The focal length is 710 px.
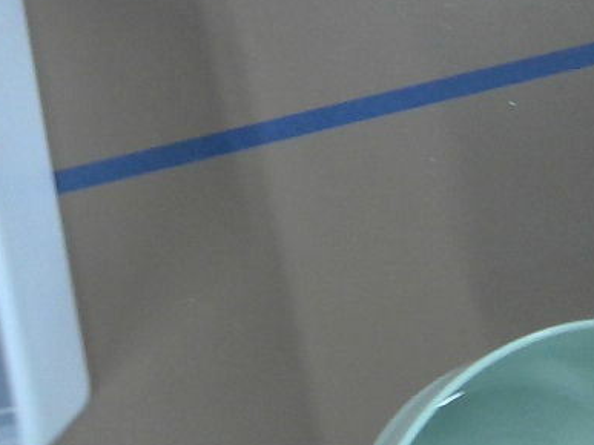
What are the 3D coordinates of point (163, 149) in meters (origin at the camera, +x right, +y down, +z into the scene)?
(-0.057, -0.031, 0.303)

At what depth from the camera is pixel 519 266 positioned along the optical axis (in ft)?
0.999

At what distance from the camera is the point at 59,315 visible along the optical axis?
258 millimetres

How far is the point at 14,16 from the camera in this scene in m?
0.284

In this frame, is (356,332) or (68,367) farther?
(356,332)

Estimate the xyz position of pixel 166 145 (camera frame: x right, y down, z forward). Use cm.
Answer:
(-5.5, -3.3, 30.4)

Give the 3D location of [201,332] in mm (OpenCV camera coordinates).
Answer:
(-39, 45, 294)

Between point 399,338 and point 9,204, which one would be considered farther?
point 399,338

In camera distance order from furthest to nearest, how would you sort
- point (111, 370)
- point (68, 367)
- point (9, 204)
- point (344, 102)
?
point (344, 102) > point (111, 370) > point (68, 367) > point (9, 204)

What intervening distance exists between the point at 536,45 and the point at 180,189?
17.0 cm

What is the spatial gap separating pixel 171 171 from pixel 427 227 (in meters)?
0.112

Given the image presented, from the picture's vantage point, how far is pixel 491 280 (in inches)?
11.93

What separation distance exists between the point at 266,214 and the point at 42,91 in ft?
0.356

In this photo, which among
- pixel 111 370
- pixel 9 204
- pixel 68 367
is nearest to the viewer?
pixel 9 204

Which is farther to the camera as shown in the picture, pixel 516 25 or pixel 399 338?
pixel 516 25

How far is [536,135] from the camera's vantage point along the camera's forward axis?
312 millimetres

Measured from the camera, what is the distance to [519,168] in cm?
31.0

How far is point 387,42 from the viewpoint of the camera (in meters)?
0.315

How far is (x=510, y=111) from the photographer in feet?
1.028

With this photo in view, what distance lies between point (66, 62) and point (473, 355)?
8.36 inches

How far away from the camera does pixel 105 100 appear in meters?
0.304

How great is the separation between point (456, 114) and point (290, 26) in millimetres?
82

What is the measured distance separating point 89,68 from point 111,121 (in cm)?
2.6
